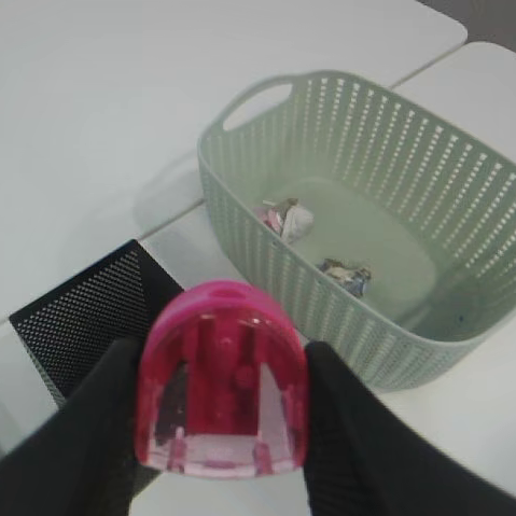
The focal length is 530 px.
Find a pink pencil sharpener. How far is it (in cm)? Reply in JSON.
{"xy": [222, 390], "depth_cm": 10.8}
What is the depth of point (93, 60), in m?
0.554
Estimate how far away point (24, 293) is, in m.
0.376
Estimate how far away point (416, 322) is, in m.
0.366
